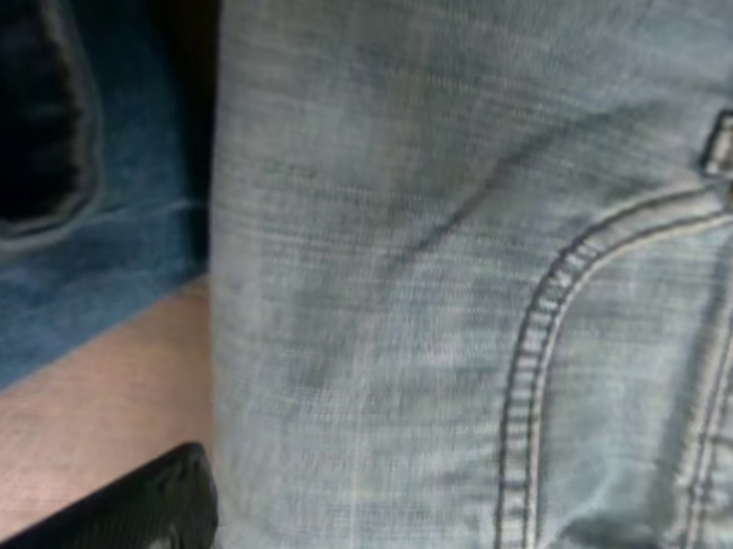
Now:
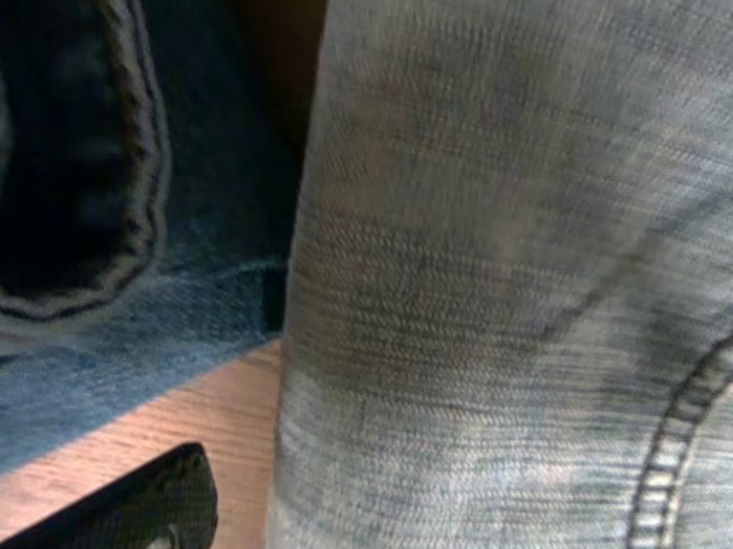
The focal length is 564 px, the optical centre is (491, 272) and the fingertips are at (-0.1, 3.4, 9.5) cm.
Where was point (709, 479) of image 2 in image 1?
[570, 362]
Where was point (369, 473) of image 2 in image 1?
[287, 366]
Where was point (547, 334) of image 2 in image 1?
[422, 246]
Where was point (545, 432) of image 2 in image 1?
[429, 325]
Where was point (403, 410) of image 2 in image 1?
[310, 311]
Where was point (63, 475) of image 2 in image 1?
[27, 406]
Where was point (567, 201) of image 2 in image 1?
[430, 139]
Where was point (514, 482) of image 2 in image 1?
[407, 366]
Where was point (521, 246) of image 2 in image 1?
[395, 176]
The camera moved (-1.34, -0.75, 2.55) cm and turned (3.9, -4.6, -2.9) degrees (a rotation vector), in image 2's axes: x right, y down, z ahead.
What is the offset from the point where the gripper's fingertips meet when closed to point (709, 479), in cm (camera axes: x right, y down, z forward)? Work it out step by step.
Match in image 1: (570, 362)
Lens distortion: small
Corrected for the turn = (570, 362) rotated by (-3.9, 4.6, 2.9) degrees = (612, 409)
Shift in x = 612 - 709 = -97 px
Pixels from centre = 612 - 491 = 121 px
Depth = (focal length * move right - pixels from centre * move ahead) / shift = (564 * (-1.34) - 121 * 2.55) / (-97) = (-755.76 - 308.55) / (-97) = -1064.31 / (-97) = 11.0 cm
Right of the camera = (x - centre x) * depth / focal length = (709 - 491) * 11.0 / 564 = 4.3 cm
Down from the camera = (y - centre y) * depth / focal length = (479 - 272) * 11.0 / 564 = 4.0 cm
Offset = (right, down, depth) - fingertips = (4.3, 4.0, 11.0) - (-0.1, 3.4, 9.5) = (4.4, 0.6, 1.5) cm
Would the fingertips close on that exact spot? maybe
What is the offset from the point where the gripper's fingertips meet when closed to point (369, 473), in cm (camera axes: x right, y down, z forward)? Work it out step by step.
Match in image 1: (287, 366)
Lens distortion: small
Corrected for the turn = (287, 366) rotated by (-3.9, 4.6, 2.9) degrees = (329, 394)
Shift in y = 394 - 473 = -79 px
Pixels from centre = 394 - 272 = 122 px
Depth = (focal length * move down - pixels from centre * move ahead) / shift = (564 * (-0.75) - 122 * 2.55) / (-79) = (-423 - 311.1) / (-79) = -734.1 / (-79) = 9.3 cm
Right of the camera = (x - centre x) * depth / focal length = (369 - 491) * 9.3 / 564 = -2.0 cm
Down from the camera = (y - centre y) * depth / focal length = (473 - 272) * 9.3 / 564 = 3.3 cm
Offset = (right, down, depth) - fingertips = (-2.0, 3.3, 9.3) - (-0.1, 3.4, 9.5) = (-1.9, -0.1, -0.2) cm
Would the fingertips close on that exact spot? yes
